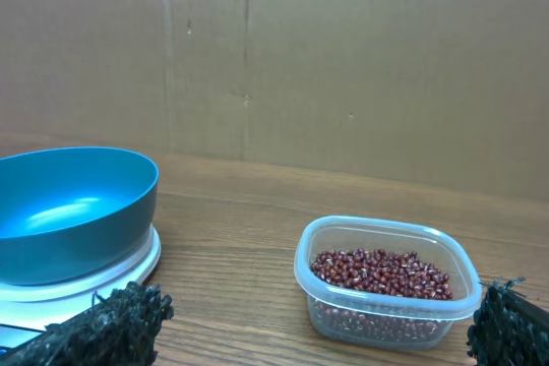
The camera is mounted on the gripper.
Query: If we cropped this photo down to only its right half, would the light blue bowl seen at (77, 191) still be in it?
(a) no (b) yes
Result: a
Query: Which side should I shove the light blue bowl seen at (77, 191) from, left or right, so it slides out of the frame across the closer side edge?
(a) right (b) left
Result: a
